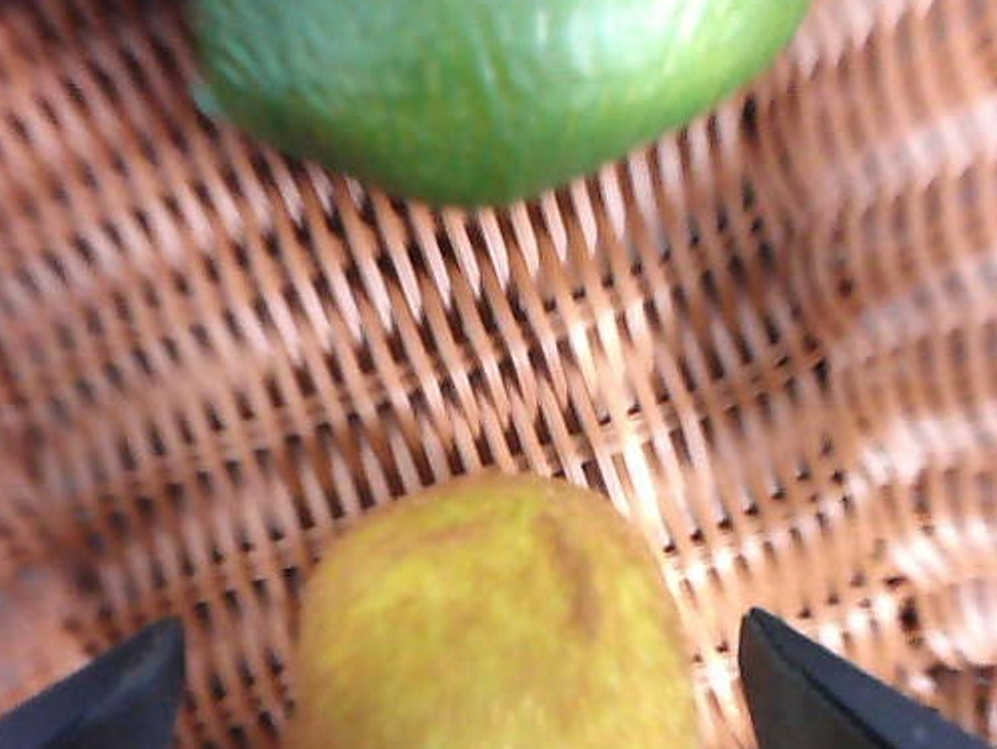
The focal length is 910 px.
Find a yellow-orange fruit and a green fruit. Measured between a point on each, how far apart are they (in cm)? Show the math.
Yellow-orange fruit: pixel (491, 691), depth: about 10.7 cm
Green fruit: pixel (501, 51), depth: about 10.2 cm
Gap across the image: about 7.3 cm
Depth gap = 10.7 - 10.2 = 0.5 cm
Total distance = sqrt(gap across the image^2 + depth gap^2) = sqrt(7.3^2 + 0.5^2) = 7.3 cm
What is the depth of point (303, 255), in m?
0.149
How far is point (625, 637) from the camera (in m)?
0.111
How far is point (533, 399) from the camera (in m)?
0.153
